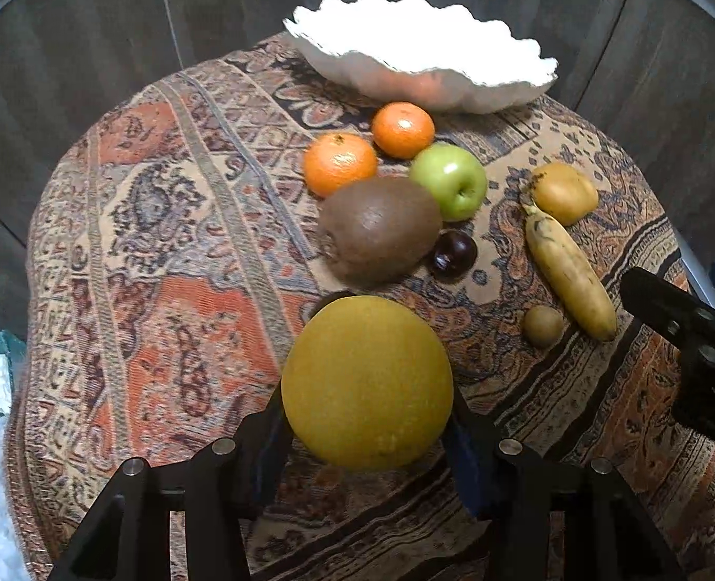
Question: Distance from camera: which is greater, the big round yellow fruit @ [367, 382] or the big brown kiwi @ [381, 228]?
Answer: Probably the big brown kiwi.

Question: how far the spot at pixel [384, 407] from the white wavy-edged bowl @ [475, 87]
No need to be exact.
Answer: Roughly 231 mm in a straight line.

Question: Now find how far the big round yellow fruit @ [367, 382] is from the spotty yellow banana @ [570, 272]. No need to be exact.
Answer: My estimate is 153 mm.

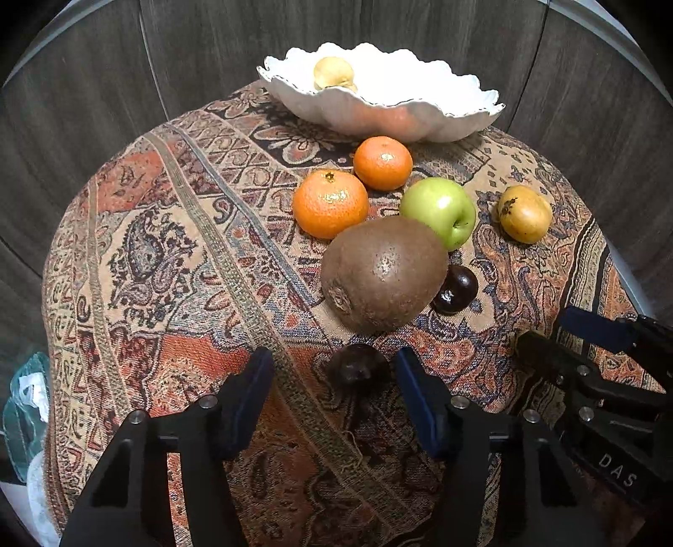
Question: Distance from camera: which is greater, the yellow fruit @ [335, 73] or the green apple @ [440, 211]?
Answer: Probably the yellow fruit.

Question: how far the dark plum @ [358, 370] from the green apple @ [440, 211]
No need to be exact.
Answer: Roughly 95 mm in a straight line.

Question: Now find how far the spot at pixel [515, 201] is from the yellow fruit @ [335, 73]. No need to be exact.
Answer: My estimate is 266 mm.

